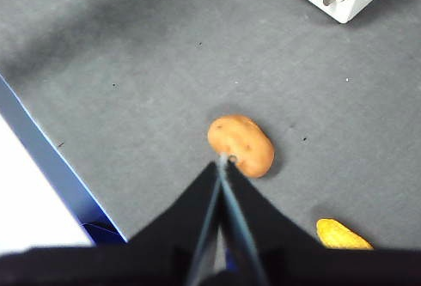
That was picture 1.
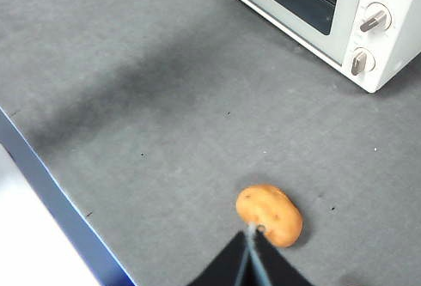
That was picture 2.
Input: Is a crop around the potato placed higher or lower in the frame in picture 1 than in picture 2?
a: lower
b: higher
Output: b
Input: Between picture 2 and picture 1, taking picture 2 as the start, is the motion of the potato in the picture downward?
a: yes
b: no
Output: b
